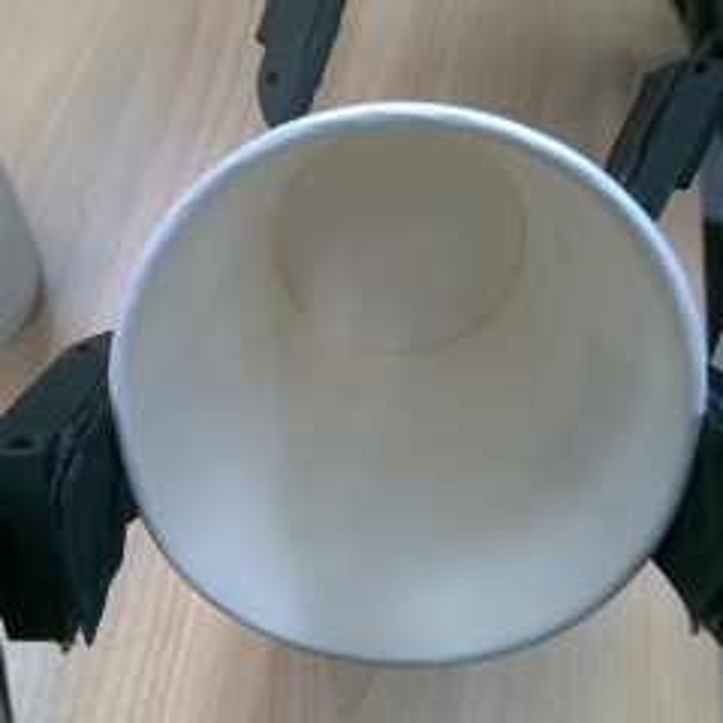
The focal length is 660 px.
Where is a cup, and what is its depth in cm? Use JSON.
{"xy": [402, 378], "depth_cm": 15.0}
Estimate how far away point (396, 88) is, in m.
0.293
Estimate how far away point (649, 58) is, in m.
0.326
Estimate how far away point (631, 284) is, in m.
0.082
